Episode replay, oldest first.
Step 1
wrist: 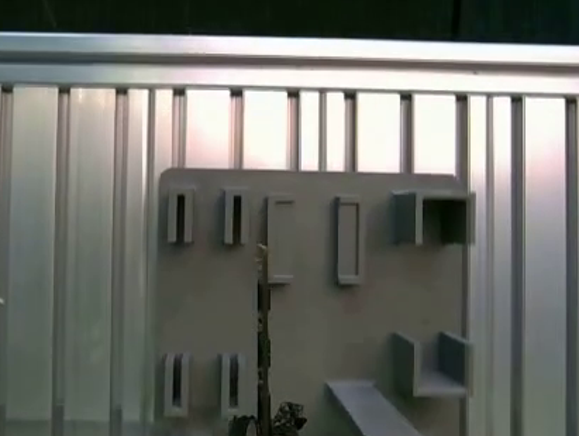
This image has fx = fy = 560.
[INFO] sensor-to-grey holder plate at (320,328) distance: 38.0 cm
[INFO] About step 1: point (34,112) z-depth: 36.1 cm
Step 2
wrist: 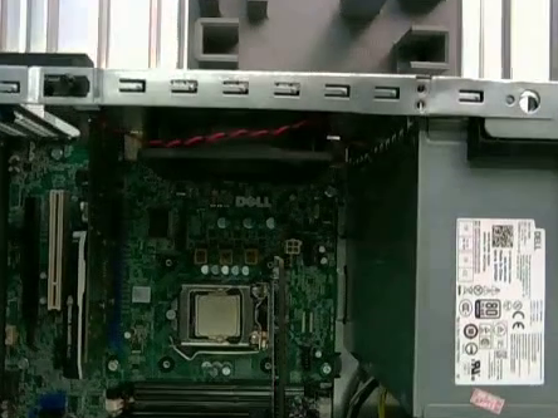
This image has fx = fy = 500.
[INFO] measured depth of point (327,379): 36.7 cm
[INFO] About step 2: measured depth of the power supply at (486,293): 23.6 cm
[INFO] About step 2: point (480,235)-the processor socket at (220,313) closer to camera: Point (480,235)
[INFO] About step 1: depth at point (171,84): 37.4 cm
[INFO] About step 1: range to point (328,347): 38.1 cm
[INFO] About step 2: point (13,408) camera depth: 33.9 cm
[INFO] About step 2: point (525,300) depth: 23.7 cm
